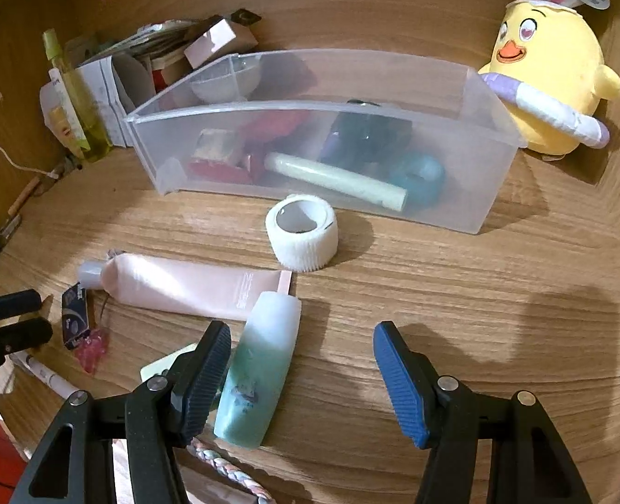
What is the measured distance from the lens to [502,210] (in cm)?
17.7

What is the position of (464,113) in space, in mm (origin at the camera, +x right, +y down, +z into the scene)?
(148, -132, 219)

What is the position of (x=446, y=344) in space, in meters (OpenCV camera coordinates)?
(0.067, 0.045, 0.122)

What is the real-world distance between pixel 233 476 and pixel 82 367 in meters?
0.117

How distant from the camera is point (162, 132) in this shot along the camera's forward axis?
0.167 metres

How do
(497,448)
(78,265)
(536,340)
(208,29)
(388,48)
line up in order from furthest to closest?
(388,48) → (208,29) → (78,265) → (536,340) → (497,448)

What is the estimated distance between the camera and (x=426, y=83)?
0.224 meters

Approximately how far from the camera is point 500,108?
0.429 feet

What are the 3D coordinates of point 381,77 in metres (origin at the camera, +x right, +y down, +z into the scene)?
(0.071, -0.170, 0.235)

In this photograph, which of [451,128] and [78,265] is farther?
[78,265]

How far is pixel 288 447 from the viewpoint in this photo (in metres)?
0.099

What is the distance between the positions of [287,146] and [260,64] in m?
0.174

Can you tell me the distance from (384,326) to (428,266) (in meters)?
0.062

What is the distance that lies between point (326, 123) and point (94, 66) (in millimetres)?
319

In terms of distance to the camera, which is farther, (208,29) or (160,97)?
(208,29)

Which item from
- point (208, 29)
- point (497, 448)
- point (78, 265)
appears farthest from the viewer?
point (208, 29)

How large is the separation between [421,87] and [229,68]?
0.203m

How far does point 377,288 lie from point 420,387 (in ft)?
0.255

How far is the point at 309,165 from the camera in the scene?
16.5cm

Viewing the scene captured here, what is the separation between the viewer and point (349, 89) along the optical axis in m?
0.254

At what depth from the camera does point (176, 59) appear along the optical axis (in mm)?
275

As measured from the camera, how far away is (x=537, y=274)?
139 mm

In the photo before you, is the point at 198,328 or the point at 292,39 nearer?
the point at 198,328
